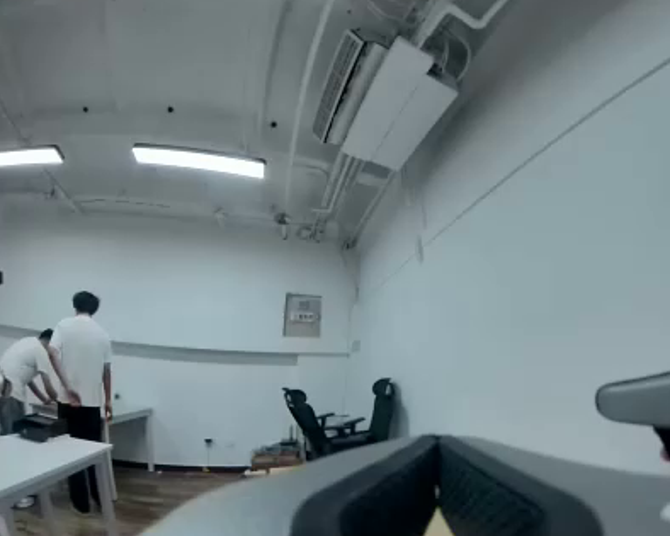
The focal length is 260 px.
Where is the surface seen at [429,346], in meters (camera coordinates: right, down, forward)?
(0.594, 0.507, 1.533)

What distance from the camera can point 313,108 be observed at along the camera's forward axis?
2.137 meters

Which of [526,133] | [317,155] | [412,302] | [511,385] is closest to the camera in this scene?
[511,385]

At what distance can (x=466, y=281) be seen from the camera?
127.9cm

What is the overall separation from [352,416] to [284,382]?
911 millimetres

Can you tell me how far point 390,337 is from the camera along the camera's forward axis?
2157 millimetres

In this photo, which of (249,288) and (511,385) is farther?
(249,288)

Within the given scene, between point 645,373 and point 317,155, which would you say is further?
point 317,155

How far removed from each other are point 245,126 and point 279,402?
284.7 centimetres

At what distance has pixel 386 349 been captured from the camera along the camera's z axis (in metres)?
2.206

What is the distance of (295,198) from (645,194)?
3.099m

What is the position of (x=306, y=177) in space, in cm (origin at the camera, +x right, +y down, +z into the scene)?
(-32.1, -95.4, 283.3)

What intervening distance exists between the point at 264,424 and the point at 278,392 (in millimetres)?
408

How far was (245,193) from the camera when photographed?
312.0 centimetres

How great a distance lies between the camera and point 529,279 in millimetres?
853

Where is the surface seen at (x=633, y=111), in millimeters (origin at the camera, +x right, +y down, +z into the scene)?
(942, -635, 448)

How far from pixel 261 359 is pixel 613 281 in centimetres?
323.4

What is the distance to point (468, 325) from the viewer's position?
3.920 ft

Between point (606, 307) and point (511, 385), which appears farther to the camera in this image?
point (511, 385)

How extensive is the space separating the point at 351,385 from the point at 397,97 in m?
2.917

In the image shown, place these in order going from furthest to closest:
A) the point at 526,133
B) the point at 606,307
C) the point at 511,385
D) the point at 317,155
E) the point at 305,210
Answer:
the point at 305,210, the point at 317,155, the point at 526,133, the point at 511,385, the point at 606,307

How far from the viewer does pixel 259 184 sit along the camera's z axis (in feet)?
9.742

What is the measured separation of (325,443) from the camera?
2079 mm
